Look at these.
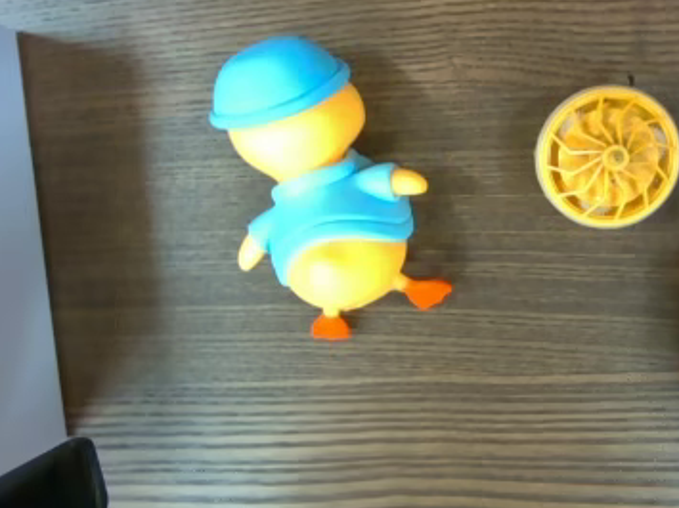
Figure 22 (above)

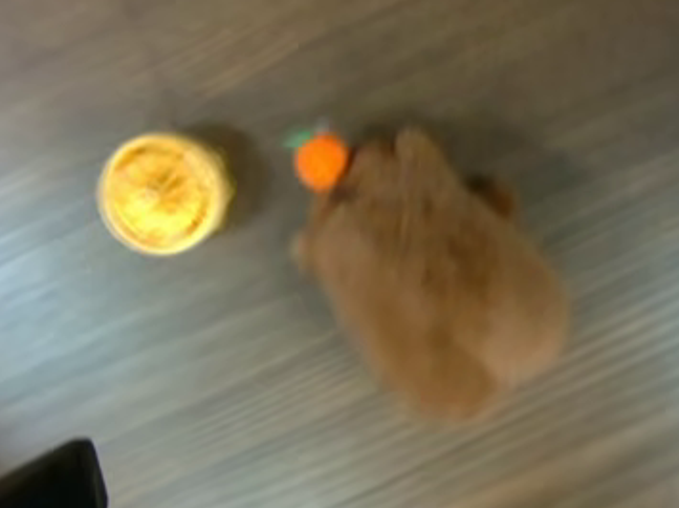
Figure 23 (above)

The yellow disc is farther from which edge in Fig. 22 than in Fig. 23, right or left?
Left

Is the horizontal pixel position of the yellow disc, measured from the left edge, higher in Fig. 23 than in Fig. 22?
No

